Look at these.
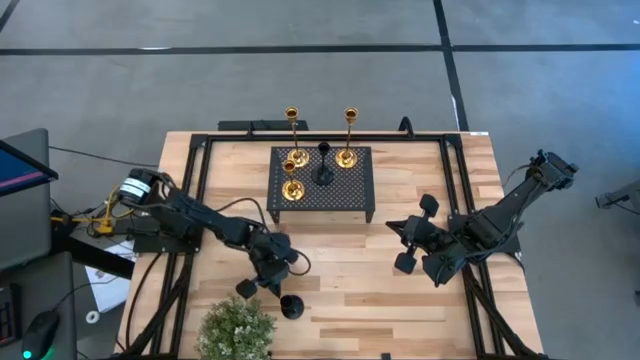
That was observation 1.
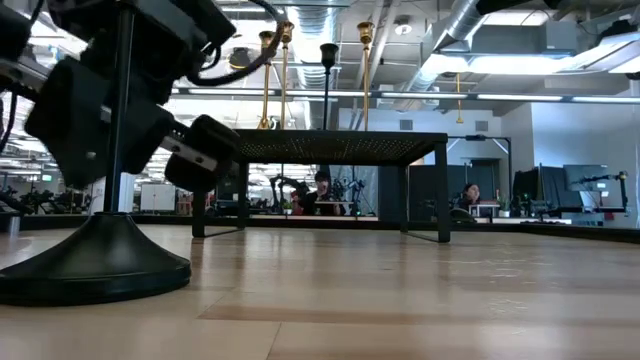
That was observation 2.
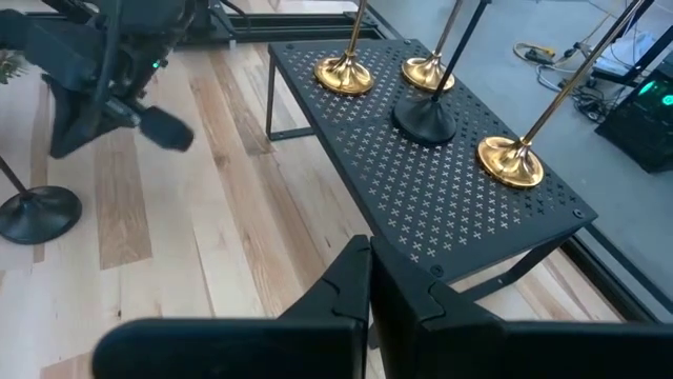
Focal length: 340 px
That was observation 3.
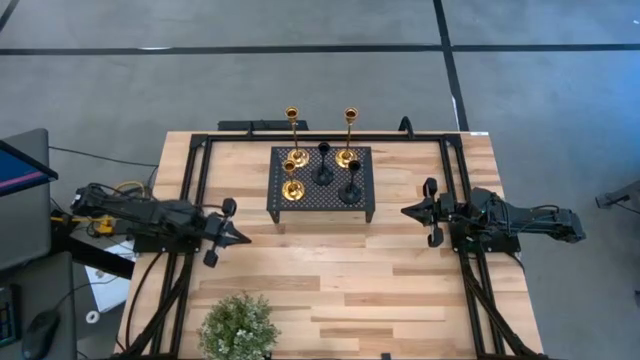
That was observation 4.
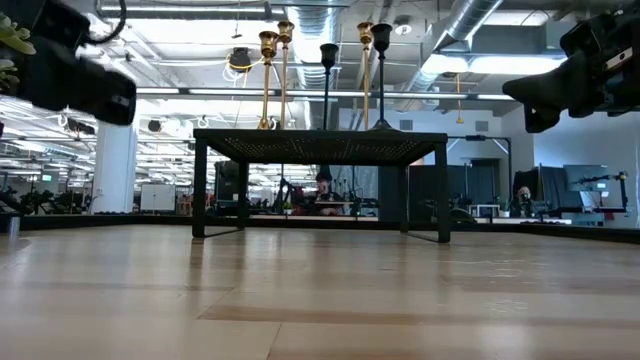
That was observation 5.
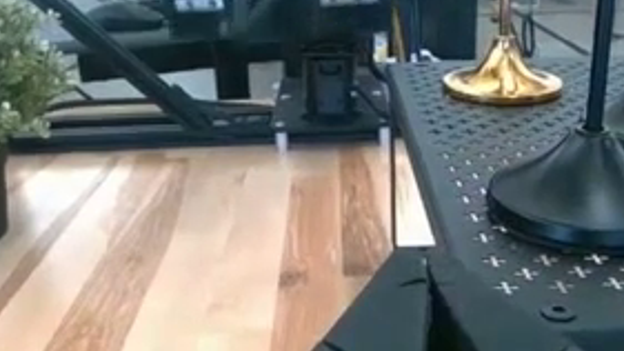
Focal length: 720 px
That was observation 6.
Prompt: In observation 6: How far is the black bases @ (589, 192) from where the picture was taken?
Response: 22.2 cm.

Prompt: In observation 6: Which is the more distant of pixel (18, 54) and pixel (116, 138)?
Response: Pixel (116, 138).

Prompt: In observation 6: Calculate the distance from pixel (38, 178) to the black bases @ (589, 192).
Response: 57.3 cm.

